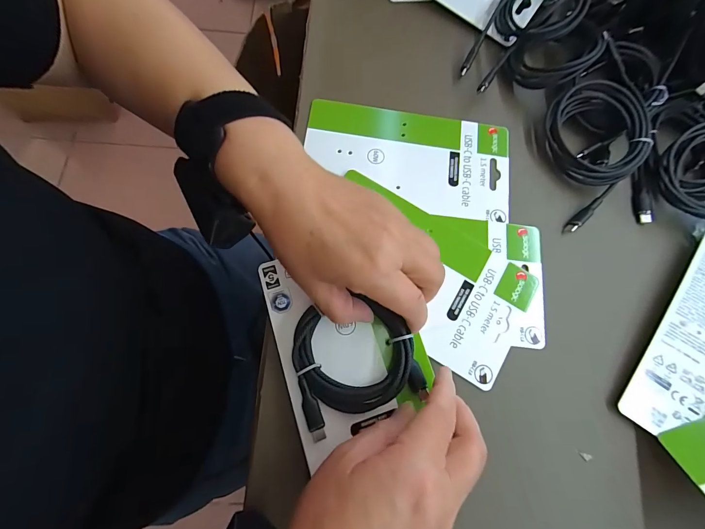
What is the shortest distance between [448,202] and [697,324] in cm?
20.6

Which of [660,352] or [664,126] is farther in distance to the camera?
[664,126]

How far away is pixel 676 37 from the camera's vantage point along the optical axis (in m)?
0.291

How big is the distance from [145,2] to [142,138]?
41.98 inches

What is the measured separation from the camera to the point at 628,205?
0.289 m

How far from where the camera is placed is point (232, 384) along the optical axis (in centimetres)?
35.4

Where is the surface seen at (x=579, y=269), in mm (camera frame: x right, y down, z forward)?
(191, 4, 279)

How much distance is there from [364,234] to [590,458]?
0.227m

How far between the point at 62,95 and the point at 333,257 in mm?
1315

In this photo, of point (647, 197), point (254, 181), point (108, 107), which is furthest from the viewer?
point (108, 107)

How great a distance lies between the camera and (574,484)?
22.9 centimetres

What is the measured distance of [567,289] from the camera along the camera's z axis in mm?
277

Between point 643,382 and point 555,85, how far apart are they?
0.833 ft

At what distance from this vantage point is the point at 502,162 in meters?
0.293

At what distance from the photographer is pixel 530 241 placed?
10.82 inches

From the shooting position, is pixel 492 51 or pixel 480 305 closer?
pixel 480 305

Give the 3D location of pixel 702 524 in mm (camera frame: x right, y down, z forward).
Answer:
(236, 175, 223)

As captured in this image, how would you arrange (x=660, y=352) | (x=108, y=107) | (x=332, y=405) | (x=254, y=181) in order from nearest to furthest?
(x=254, y=181) → (x=332, y=405) → (x=660, y=352) → (x=108, y=107)

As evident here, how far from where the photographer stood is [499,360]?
0.817 ft

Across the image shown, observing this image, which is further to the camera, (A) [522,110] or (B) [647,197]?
(A) [522,110]

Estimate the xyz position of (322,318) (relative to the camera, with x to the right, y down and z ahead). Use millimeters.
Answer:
(-21, 38, 235)

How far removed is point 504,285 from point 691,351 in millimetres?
139

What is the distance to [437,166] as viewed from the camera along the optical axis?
0.952ft
